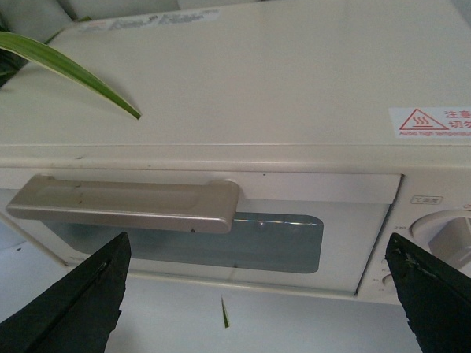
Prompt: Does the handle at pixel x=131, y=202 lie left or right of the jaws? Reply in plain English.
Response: The handle at pixel x=131, y=202 is positioned to the gripper's left.

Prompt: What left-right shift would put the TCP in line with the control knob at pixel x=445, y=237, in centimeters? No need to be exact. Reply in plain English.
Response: To line the gripper up with the control knob at pixel x=445, y=237, it needs to move 11 centimeters right.

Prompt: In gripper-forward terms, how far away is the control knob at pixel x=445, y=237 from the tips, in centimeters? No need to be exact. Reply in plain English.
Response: Along the tool axis, the control knob at pixel x=445, y=237 sits beyond the tool tip by 5 centimeters.

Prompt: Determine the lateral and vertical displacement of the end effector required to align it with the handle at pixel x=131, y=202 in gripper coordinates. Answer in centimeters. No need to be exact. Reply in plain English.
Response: To line the gripper up with the handle at pixel x=131, y=202 in its own frame, it should move 6 centimeters left and 3 centimeters down.

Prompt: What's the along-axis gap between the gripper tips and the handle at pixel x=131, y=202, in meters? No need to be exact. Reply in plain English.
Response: The remaining forward travel before the fingers are even with the handle at pixel x=131, y=202 is 0.06 meters.

